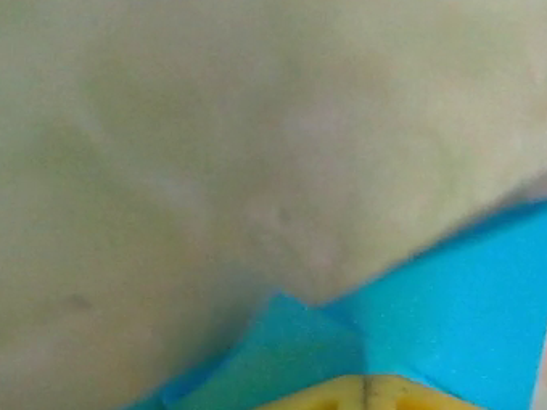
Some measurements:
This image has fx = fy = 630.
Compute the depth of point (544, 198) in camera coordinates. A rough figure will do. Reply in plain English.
The camera is 5 inches from point (544, 198).
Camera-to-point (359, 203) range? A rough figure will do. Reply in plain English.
About 3 inches.
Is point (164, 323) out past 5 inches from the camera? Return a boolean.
False
